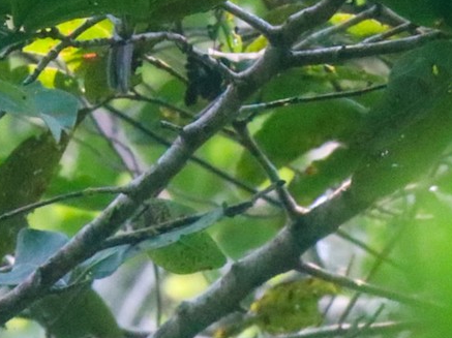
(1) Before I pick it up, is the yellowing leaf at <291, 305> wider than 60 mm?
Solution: No.
